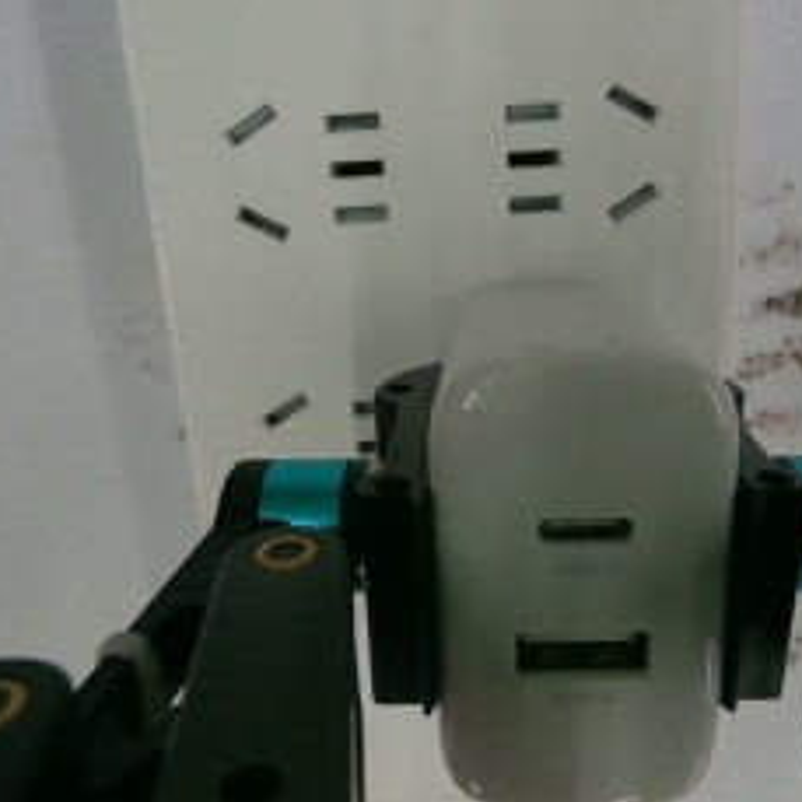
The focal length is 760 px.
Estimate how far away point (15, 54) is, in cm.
12.9
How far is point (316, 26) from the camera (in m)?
0.104
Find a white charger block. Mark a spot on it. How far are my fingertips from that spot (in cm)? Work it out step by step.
Where the fingertips would meet: pixel (532, 428), depth ≈ 11.2 cm
White charger block: pixel (583, 422), depth ≈ 7.4 cm
Ahead = object depth − fingertip depth = 7.4 − 11.2 = -3.8 cm
Right of the fingertips ≈ 0.2 cm
Down from the fingertips ≈ -0.3 cm
Distance = √(ahead² + right² + down²) = √((-3.8)² + 0.2² + (-0.3)²) = 3.8 cm
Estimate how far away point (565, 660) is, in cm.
8.1
